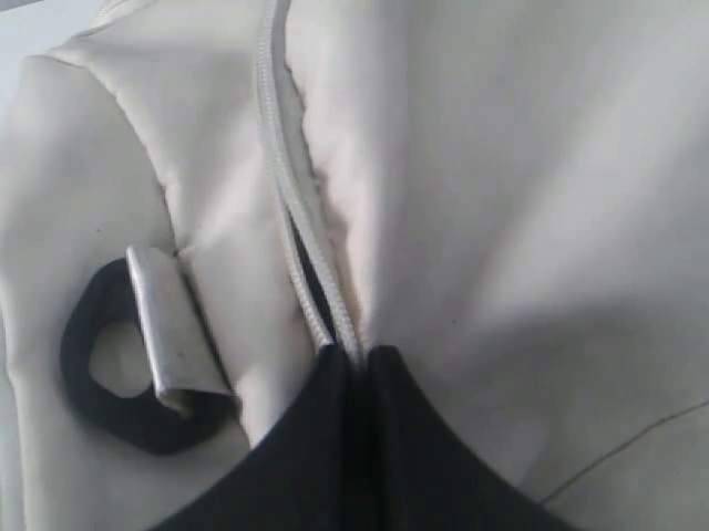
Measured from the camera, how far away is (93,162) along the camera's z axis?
0.556 feet

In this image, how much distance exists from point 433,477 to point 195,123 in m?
0.136

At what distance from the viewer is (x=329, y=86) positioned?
14.7cm

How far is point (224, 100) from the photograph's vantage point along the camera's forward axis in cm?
17.5

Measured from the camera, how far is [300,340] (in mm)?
135

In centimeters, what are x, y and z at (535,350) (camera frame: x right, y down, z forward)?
(4.9, 2.9, 14.7)

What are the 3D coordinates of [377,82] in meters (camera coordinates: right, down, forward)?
(0.006, -0.043, 0.146)

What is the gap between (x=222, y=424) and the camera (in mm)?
137

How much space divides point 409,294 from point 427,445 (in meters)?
0.067

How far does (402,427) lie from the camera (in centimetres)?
8.3

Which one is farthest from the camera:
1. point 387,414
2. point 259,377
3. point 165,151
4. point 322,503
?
point 165,151

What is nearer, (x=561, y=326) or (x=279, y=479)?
(x=279, y=479)

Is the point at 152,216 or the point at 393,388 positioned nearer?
the point at 393,388

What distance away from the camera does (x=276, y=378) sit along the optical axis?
13.1 cm

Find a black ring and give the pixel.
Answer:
(110, 377)

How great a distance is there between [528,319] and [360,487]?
0.068 m

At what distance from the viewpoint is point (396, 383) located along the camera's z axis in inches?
3.83

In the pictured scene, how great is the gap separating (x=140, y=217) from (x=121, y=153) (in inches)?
0.93
